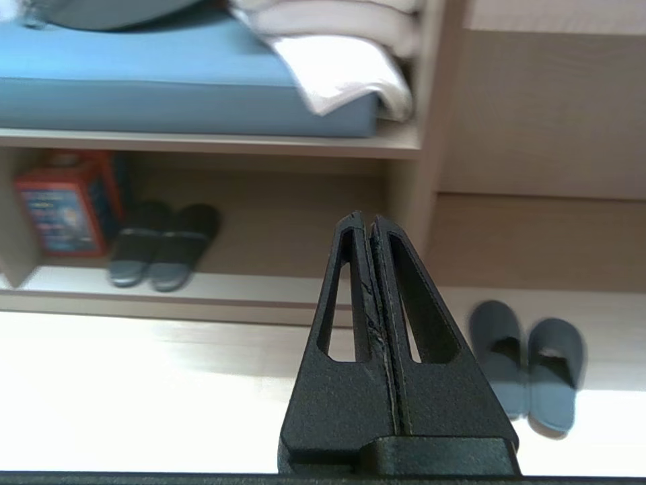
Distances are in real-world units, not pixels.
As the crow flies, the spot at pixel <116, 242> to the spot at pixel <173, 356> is 0.297m.
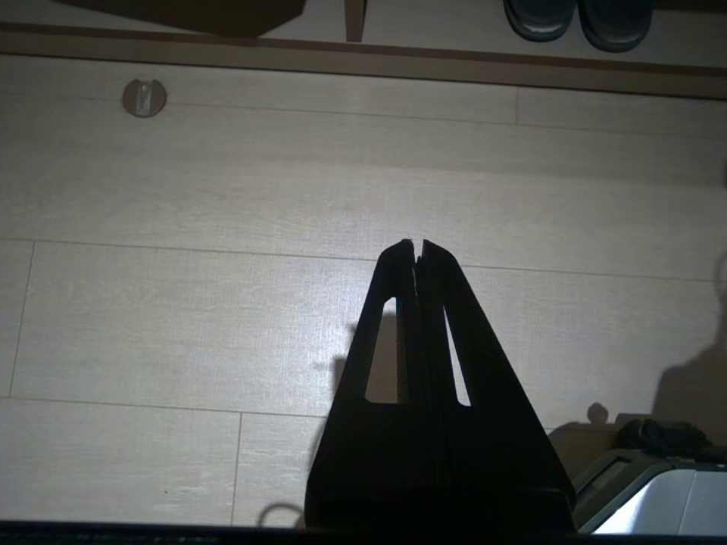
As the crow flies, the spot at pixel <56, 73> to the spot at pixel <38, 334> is 0.348m.
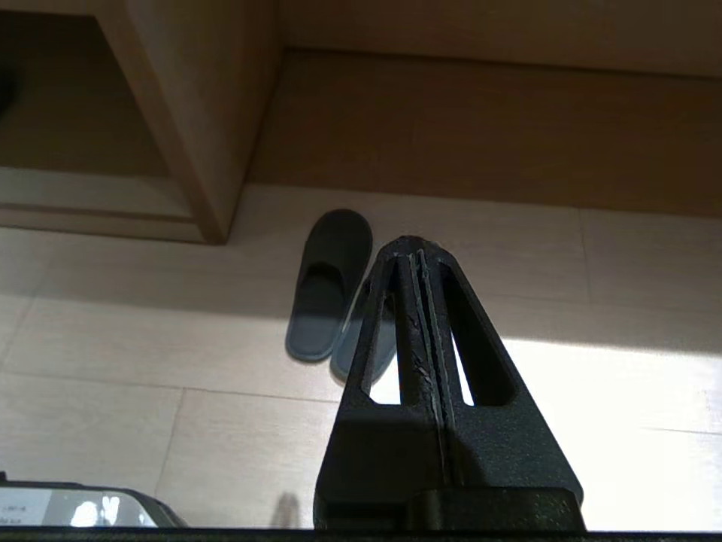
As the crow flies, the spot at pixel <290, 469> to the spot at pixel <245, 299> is 0.271m.
